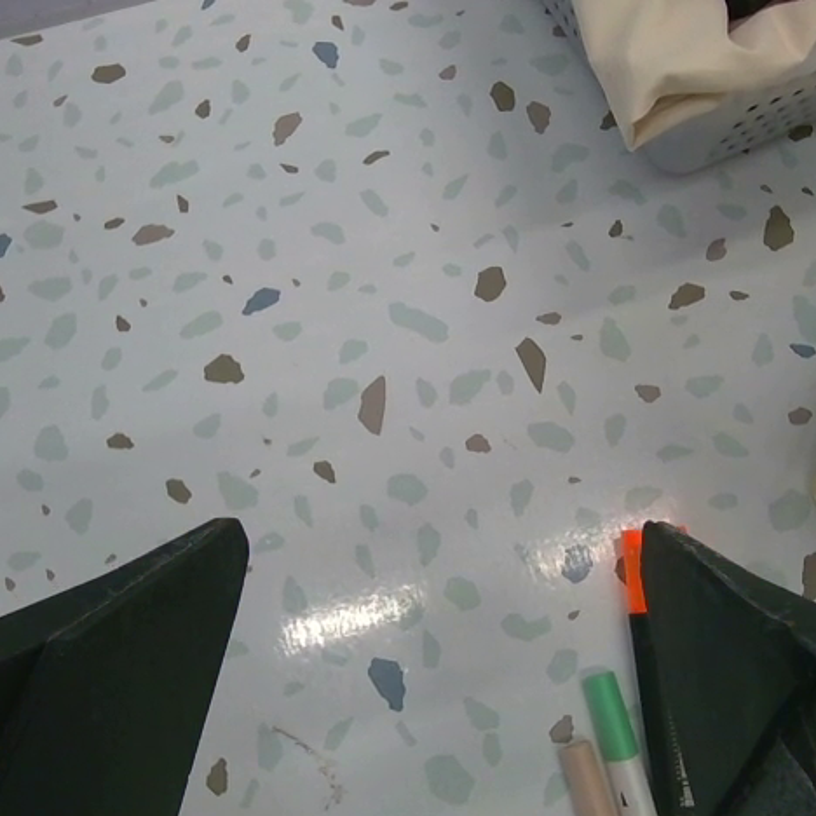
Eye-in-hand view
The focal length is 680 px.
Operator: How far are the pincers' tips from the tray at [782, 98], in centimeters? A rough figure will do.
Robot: 24 cm
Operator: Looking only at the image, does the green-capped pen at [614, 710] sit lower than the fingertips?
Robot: yes
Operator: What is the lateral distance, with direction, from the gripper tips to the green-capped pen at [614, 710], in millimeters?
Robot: right: 59 mm
